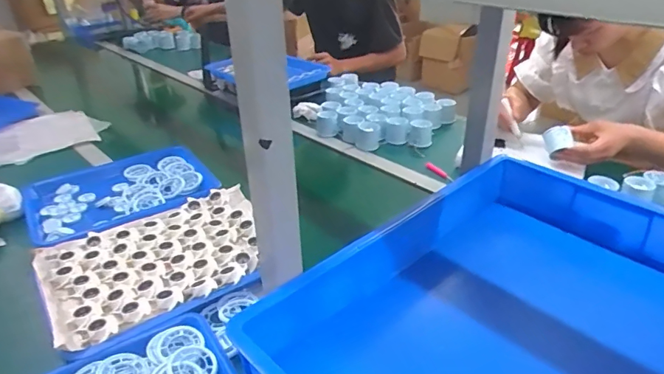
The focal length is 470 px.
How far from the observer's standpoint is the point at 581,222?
0.786 metres

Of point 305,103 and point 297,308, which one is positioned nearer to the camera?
point 297,308

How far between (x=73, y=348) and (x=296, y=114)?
866 millimetres

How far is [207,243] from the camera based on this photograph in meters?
0.783

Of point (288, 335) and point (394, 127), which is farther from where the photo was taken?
point (394, 127)

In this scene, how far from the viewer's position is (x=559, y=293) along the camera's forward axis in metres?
0.815

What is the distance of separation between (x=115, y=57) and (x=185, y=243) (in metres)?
1.805

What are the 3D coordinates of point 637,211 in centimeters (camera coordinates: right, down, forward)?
(47.5, 3.8, 72.5)

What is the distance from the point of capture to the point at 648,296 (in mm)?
734

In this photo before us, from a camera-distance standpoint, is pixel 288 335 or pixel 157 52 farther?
pixel 157 52

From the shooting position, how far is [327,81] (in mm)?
1449

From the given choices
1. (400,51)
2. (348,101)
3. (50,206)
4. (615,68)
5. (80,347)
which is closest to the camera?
(80,347)

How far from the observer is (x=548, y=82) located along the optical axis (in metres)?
1.224

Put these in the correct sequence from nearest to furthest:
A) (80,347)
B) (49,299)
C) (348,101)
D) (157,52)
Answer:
1. (80,347)
2. (49,299)
3. (348,101)
4. (157,52)

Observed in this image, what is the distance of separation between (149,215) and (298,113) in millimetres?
584

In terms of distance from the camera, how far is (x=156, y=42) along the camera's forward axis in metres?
2.162

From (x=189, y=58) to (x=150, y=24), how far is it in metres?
0.278

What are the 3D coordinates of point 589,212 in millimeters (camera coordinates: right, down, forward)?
(430, 43, 780)

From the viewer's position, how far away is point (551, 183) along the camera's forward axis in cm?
81.5

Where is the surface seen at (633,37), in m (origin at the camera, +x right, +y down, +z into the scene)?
(0.656, -0.324, 1.011)

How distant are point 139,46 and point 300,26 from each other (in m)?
0.778

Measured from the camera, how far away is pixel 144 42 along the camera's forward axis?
2.191 metres

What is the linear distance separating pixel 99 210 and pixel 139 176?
120mm
